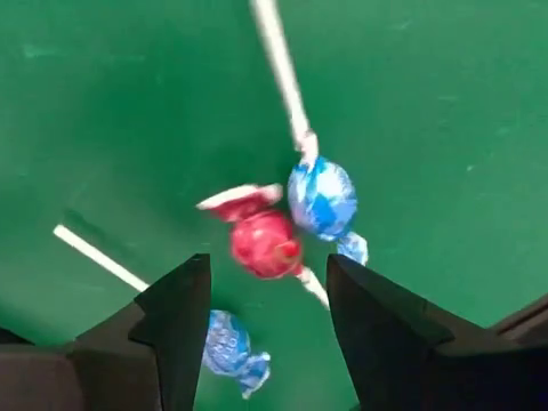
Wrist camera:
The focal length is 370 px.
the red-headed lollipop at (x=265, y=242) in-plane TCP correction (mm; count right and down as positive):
[-2, -7]
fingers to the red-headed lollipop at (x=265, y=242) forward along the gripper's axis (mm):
6
